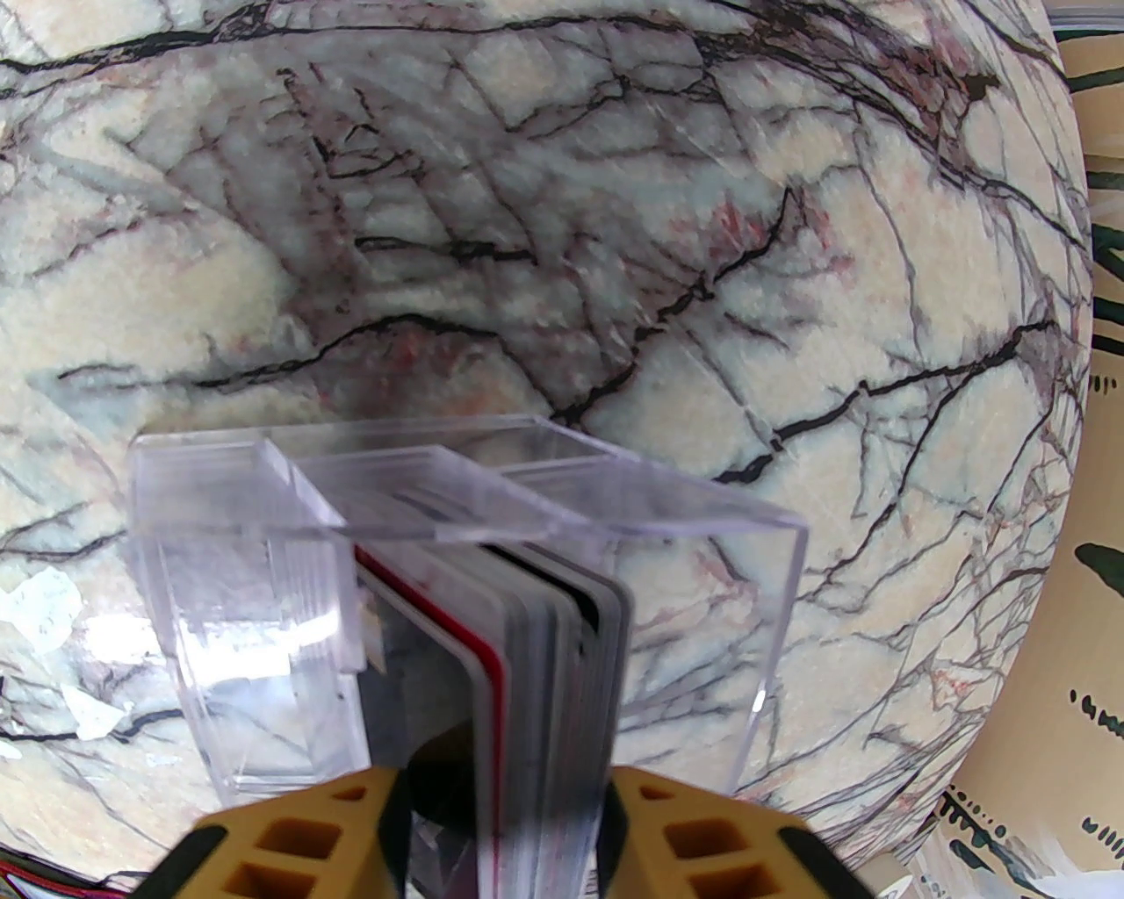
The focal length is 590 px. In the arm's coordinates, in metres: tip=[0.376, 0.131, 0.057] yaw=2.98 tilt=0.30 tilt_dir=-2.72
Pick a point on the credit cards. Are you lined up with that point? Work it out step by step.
Credit cards: at (543, 650)
Where the gripper would land: (520, 746)
Gap right in the image ≈ 0.000 m
Gap up in the image ≈ 0.029 m
Image right, in the arm's axes = (cos(yaw), sin(yaw)) = (cos(2.98), sin(2.98)) = (-0.987, 0.161)
Image up, in the arm's axes = (-sin(yaw), cos(yaw)) = (-0.161, -0.987)
Move = gap right × image right + gap up × image up = 0.000 × (-0.987, 0.161) + 0.029 × (-0.161, -0.987) = (-0.005, -0.029) m
New position = tip + move = (0.376, 0.131) + (-0.005, -0.029) = (0.371, 0.102) m
Distance to move = √((-0.005)² + (-0.029)²) = 0.029 m
Lined up (within 0.02 m)? 0.029 ≥ 0.02, so no
